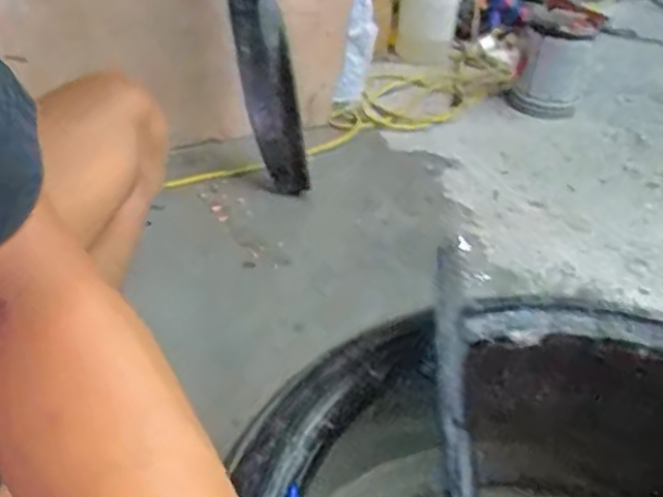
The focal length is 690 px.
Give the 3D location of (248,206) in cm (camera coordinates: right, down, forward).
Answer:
(-14.8, -7.6, 123.4)

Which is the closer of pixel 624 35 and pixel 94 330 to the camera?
pixel 94 330

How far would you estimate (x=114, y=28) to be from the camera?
120.0 cm

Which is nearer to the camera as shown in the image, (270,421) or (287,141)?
(270,421)

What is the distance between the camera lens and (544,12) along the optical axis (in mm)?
1607

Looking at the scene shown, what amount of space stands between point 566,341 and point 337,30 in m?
0.93

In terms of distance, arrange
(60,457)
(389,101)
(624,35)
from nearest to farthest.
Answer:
1. (60,457)
2. (389,101)
3. (624,35)

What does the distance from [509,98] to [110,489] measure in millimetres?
1605

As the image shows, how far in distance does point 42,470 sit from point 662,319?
58.1cm

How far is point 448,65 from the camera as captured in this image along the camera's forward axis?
181.2 cm

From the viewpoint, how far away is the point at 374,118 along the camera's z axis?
158.7 cm

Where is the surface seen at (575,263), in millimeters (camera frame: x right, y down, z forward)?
(428, 27, 1213)

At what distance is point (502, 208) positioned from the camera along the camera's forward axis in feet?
4.28

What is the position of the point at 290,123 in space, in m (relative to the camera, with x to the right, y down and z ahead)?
(-0.074, -0.223, 1.224)

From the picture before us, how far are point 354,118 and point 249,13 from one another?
412 millimetres

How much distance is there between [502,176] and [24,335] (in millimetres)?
1260

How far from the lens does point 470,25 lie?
180.8 centimetres

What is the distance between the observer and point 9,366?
276 mm

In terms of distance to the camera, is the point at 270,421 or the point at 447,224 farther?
the point at 447,224

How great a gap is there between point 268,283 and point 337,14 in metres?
0.62

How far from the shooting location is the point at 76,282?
288 mm

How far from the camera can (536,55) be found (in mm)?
1615

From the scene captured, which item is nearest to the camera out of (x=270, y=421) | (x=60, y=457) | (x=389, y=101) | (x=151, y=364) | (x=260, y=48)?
(x=60, y=457)
